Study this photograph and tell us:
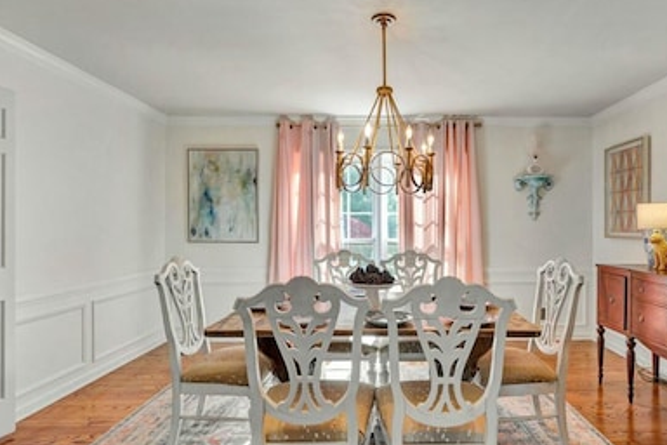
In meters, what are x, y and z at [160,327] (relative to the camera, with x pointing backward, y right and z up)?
(-5.53, -1.80, -1.13)

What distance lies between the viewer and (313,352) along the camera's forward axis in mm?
1915

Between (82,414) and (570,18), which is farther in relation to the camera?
(82,414)

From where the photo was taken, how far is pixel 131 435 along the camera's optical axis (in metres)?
3.10

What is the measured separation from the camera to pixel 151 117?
5.42m

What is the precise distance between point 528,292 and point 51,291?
14.5 ft

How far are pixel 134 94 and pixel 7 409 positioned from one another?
2835 mm

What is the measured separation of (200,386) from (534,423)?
2.04m

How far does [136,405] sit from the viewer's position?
3652mm

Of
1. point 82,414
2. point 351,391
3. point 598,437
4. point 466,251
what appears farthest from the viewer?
point 466,251

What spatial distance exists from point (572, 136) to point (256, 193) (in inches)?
137

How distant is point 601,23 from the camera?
2.86m

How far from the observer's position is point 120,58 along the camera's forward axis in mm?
3851

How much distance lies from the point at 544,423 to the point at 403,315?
162 cm

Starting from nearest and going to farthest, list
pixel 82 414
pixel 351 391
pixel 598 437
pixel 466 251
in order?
pixel 351 391, pixel 598 437, pixel 82 414, pixel 466 251

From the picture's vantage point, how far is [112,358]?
460 centimetres

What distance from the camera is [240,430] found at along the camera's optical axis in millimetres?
3121

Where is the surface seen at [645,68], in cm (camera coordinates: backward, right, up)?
(-366, 239, 117)

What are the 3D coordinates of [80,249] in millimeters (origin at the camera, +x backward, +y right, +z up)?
(-4224, -1968, -227)

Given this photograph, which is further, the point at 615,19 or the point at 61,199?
the point at 61,199

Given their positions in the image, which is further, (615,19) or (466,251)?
(466,251)

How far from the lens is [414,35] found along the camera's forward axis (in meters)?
3.17

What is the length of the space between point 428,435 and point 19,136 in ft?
10.8
